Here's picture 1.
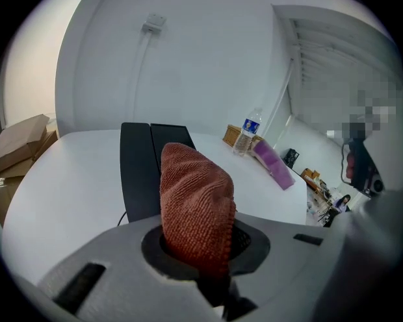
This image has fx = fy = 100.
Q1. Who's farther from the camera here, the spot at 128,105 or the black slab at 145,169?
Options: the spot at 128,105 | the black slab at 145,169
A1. the spot at 128,105

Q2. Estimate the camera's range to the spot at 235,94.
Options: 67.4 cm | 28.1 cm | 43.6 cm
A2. 67.4 cm

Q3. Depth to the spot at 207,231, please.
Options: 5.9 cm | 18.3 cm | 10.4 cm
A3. 5.9 cm

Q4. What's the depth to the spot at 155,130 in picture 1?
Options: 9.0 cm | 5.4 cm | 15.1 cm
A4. 15.1 cm

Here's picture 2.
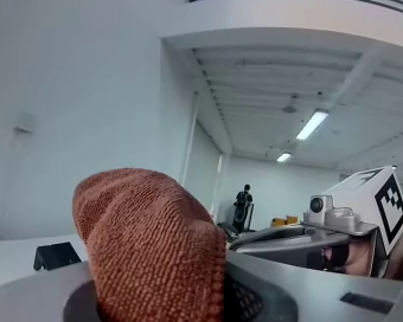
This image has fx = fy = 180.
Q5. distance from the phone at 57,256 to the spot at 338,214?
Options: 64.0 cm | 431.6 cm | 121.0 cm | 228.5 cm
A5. 64.0 cm

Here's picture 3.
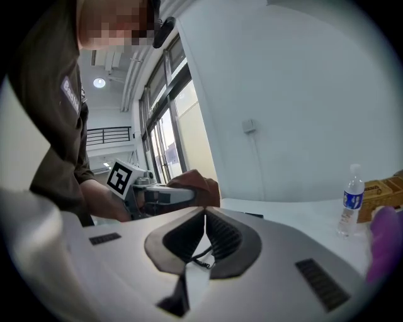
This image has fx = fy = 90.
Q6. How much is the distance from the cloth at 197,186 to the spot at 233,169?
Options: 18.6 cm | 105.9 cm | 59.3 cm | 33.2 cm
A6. 59.3 cm

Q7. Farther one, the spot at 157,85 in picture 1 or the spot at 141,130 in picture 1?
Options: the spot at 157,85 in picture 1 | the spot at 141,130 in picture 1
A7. the spot at 157,85 in picture 1

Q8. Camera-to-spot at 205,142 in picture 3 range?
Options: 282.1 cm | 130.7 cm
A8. 130.7 cm

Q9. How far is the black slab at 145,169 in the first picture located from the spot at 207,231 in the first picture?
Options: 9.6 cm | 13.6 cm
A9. 9.6 cm

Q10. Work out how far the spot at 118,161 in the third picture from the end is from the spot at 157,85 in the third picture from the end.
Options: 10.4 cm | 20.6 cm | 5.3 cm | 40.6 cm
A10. 40.6 cm

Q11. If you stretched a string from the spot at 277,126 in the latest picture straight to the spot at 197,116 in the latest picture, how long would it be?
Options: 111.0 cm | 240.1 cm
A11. 111.0 cm

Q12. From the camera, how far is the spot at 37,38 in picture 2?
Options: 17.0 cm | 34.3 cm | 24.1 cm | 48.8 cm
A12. 48.8 cm

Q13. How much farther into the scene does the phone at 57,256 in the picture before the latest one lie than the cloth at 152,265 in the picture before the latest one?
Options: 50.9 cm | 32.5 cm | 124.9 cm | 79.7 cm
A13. 32.5 cm

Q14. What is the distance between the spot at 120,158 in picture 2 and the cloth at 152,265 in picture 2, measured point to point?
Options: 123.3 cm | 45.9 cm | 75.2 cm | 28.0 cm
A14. 123.3 cm

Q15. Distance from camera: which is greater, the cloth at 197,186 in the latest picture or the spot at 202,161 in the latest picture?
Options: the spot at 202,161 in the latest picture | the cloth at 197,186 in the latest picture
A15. the spot at 202,161 in the latest picture

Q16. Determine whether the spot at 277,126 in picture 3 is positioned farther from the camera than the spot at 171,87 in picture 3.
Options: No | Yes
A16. No

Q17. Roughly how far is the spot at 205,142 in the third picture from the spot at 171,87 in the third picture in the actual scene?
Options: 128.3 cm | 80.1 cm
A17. 128.3 cm

